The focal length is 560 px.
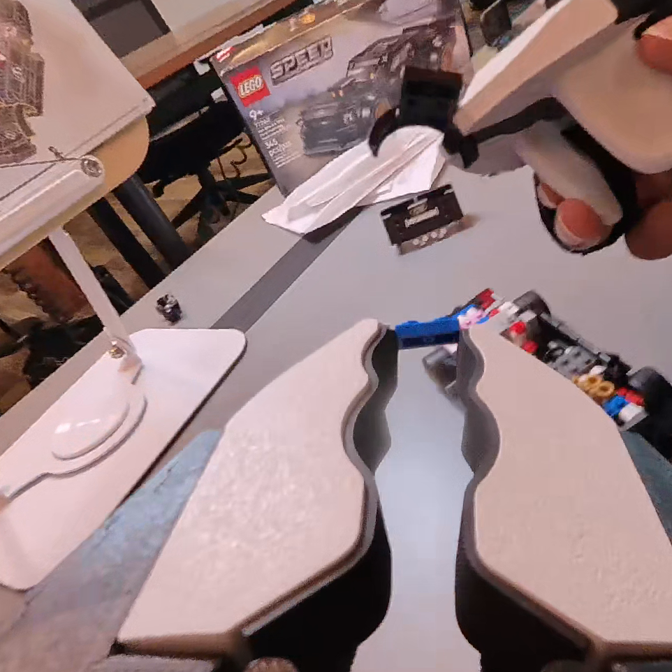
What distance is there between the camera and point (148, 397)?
46.5 cm

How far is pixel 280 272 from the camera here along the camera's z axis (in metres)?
0.544

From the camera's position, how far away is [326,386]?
0.105 metres

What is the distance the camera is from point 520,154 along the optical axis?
0.620 ft

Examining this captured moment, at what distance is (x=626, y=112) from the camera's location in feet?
0.525

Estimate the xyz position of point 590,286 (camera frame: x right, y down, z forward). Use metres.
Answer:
(0.164, -0.031, 0.340)

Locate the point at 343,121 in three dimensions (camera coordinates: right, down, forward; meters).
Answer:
(0.015, -0.237, 0.652)

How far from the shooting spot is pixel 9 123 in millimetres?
376

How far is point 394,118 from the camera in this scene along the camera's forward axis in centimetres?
16.0

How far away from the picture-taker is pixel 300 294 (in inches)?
19.43

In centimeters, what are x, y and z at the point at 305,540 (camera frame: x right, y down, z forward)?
(-0.3, 2.7, 7.4)

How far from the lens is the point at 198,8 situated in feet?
16.576
